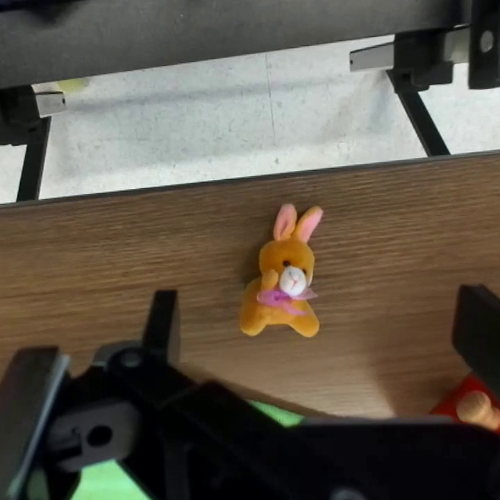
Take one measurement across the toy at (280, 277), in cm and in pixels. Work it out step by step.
Physical size ≈ 7.2 cm
Edges: (279, 324), (283, 206)
Apparent size = √((283 - 279)² + (324 - 206)²) = 118 px
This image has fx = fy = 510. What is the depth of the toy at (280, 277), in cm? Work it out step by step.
Distance = focal length · physical size / apparent size = 510 · 7.2 / 118 = 31.1 cm
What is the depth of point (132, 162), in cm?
101.8
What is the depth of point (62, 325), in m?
0.34
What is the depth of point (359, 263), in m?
0.33
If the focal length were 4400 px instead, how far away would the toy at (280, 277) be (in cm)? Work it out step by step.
Distance = focal length · physical size / apparent size = 4400 · 7.2 / 118 = 268.5 cm
